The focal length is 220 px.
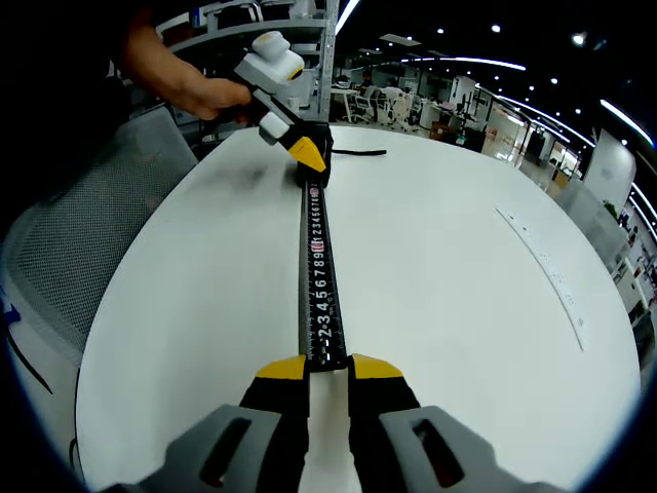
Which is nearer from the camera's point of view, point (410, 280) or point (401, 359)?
point (401, 359)

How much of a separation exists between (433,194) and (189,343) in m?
0.37

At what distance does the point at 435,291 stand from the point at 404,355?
0.07m

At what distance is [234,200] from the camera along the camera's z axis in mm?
259

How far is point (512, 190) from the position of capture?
42.7 cm

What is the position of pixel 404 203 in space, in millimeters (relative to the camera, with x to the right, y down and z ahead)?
(99, -69, 281)

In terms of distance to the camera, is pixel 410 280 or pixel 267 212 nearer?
pixel 410 280

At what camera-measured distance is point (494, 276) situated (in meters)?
0.20

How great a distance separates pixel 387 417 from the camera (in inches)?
2.12

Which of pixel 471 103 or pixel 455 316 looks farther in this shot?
pixel 471 103

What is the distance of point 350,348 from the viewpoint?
0.466ft

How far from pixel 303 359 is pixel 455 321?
136mm

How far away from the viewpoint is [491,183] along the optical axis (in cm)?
41.9

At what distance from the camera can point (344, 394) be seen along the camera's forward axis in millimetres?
118

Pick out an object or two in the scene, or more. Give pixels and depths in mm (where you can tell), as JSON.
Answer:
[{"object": "grey mesh chair", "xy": [72, 248]}, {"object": "blade", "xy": [319, 278], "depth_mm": 166}]

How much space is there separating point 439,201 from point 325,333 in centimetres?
27.3

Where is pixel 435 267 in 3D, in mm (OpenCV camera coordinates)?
(104, 13, 203)

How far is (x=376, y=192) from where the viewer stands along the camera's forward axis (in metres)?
0.29
